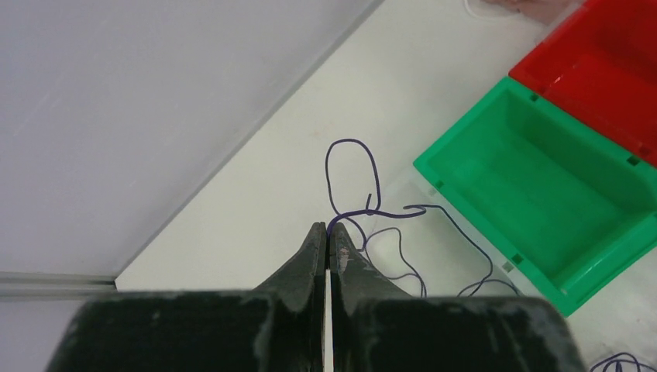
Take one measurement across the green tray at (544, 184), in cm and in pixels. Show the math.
Physical size ≈ 18.1 cm
Edge pixels: (473, 107), (631, 262)
Size in the image = sqrt((631 - 473)^2 + (262 - 107)^2) = 221 px
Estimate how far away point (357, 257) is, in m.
0.101
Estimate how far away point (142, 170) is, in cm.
49.0
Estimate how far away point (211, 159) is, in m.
0.550
